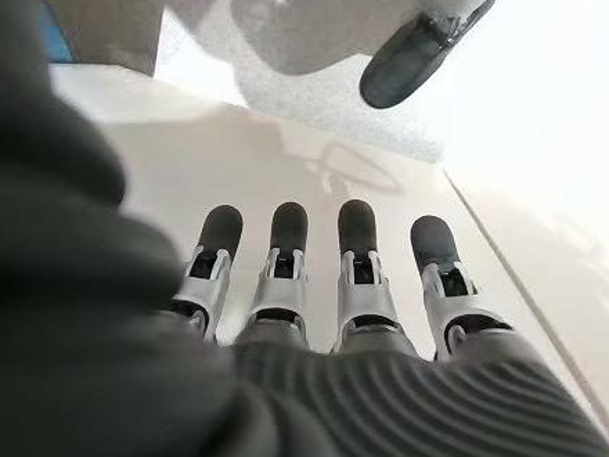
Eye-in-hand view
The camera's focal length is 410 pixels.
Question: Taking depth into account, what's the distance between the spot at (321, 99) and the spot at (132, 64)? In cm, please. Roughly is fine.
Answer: 27 centimetres

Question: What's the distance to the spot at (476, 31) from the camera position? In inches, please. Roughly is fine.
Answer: 19 inches

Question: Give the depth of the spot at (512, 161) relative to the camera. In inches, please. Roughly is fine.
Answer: 20 inches

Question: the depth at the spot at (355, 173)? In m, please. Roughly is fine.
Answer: 0.38 metres

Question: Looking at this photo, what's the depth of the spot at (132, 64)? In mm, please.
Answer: 556 millimetres

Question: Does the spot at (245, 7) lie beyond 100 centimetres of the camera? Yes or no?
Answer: no

